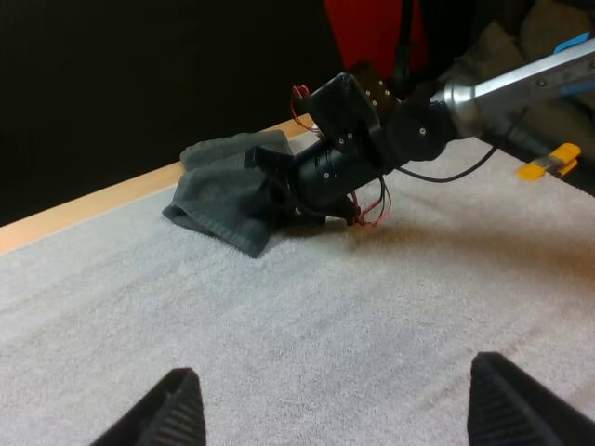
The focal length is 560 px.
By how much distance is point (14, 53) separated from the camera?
67.5 cm

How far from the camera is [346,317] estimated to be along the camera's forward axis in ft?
1.630

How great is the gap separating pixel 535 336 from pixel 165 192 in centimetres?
39.2

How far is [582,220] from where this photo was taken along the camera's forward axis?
0.614m

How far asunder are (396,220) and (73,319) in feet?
1.081

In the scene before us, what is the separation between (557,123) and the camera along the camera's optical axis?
2.969 feet

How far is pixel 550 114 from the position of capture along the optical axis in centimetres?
91.7

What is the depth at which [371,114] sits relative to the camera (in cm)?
44.1

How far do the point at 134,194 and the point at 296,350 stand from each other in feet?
0.870

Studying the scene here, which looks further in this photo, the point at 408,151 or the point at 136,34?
the point at 136,34

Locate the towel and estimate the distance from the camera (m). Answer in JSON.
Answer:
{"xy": [218, 190], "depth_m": 0.581}

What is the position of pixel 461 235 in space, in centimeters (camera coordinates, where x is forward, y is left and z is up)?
(59.1, -15.8, -0.3)

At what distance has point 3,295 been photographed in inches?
19.24

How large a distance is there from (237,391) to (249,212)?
0.192m

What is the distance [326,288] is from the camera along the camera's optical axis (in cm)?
52.3

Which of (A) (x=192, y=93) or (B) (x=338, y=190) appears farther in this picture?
(A) (x=192, y=93)

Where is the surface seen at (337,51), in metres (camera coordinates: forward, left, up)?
(1.000, -0.047, 0.318)
